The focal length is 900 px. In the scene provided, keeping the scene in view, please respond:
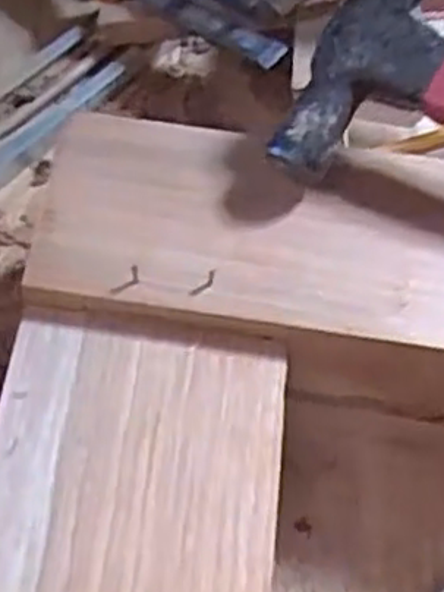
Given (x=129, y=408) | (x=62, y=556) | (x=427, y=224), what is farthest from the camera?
(x=427, y=224)

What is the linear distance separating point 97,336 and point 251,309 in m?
0.064

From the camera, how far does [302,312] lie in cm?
37.2

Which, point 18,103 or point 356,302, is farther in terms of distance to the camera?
point 18,103

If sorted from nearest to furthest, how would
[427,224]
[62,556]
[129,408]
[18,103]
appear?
[62,556]
[129,408]
[427,224]
[18,103]

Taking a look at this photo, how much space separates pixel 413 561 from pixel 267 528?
0.118 m

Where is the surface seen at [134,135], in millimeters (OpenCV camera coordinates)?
(-41, -73, 414)

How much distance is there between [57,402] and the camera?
34.9cm

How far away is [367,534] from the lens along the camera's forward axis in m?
0.429

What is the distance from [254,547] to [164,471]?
4.3 centimetres

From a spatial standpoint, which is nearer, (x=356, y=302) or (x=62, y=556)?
(x=62, y=556)

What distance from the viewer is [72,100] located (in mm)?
540

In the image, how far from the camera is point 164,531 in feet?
1.069

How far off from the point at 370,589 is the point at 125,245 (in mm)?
192

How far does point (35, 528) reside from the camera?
1.055 feet

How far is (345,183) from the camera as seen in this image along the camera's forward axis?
1.337 feet

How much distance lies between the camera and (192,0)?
1.785 ft

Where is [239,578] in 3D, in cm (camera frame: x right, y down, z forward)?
(0.6, 10.1, 32.0)

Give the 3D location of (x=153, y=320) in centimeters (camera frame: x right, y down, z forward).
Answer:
(-2.9, 1.0, 37.3)

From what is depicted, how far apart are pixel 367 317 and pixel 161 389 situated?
0.088 m

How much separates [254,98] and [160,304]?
242 millimetres

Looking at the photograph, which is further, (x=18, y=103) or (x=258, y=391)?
(x=18, y=103)

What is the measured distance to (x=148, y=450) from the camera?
13.56 inches
